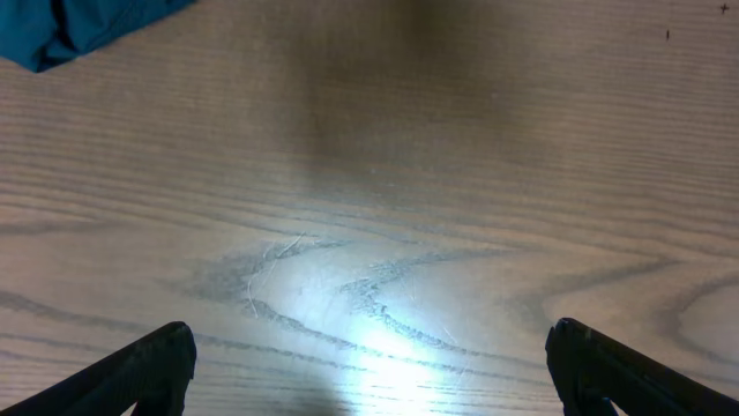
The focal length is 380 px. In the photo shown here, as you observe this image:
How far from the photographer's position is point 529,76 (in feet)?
0.773

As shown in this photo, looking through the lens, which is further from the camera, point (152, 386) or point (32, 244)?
point (32, 244)

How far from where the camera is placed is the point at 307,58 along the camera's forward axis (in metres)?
0.232

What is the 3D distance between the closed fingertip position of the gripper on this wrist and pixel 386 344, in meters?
0.166

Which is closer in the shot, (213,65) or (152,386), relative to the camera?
(152,386)

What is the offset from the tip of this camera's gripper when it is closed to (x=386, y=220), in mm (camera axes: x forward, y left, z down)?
(147, -10, -27)

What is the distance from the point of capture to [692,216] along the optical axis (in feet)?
0.809

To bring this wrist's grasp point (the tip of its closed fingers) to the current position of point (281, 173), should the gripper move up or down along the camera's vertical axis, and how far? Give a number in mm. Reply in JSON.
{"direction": "up", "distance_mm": 56}

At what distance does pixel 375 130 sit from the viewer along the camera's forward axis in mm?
237

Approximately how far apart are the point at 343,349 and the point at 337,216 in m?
0.089

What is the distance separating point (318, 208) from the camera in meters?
0.241

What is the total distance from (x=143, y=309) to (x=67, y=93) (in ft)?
0.473

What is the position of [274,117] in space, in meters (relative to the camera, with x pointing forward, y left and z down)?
(0.235, 0.061, -0.058)

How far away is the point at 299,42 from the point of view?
23.1 centimetres

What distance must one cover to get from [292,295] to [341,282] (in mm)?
33

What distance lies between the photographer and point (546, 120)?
0.782ft

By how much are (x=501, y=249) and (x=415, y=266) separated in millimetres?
58

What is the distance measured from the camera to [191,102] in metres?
0.233

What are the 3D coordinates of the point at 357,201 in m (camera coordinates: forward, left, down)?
(0.241, 0.009, -0.005)

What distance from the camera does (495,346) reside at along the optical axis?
253 millimetres

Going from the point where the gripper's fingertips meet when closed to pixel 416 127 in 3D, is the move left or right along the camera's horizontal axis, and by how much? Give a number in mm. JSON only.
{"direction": "right", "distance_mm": 29}

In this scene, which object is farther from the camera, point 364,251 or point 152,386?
point 364,251

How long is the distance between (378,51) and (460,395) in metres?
0.234

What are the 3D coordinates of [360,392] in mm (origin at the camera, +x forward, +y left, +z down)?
(253, 7, 124)

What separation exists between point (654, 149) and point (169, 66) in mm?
314
